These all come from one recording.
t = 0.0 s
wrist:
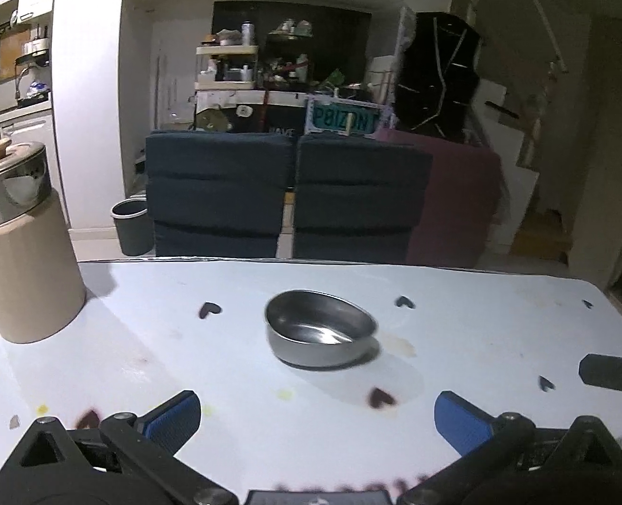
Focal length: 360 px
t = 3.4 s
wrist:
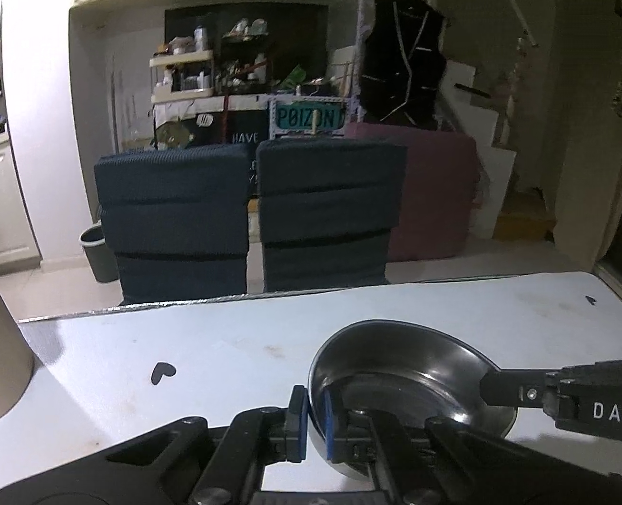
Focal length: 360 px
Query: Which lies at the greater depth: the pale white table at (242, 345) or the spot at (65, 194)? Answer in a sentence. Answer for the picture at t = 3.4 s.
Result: The spot at (65, 194) is deeper.
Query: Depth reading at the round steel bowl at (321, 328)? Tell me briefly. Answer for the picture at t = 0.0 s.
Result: Depth: 39.3 cm.
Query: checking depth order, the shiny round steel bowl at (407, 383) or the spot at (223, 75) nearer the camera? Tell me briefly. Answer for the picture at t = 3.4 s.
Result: Should be the shiny round steel bowl at (407, 383).
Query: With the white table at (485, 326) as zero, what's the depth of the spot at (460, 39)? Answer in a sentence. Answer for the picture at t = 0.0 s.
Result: That's about 105.9 cm.
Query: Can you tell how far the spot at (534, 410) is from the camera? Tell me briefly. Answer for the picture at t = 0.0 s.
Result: 32.5 cm or so.
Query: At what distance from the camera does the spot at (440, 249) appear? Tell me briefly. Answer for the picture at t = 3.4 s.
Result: About 204.3 cm.
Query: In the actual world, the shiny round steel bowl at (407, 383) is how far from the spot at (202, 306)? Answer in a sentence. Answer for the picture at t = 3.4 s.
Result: That's roughly 29.6 cm.
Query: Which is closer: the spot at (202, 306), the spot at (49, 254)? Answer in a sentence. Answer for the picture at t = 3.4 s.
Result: The spot at (202, 306) is nearer the lens.
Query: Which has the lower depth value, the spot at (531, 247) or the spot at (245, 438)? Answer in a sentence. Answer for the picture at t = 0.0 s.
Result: That's the spot at (245, 438).
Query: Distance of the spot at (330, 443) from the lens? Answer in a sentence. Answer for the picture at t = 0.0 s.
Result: The camera is 28.1 cm from the spot at (330, 443).
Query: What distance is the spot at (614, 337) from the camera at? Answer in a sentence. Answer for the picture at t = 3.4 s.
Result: Its depth is about 41.1 cm.
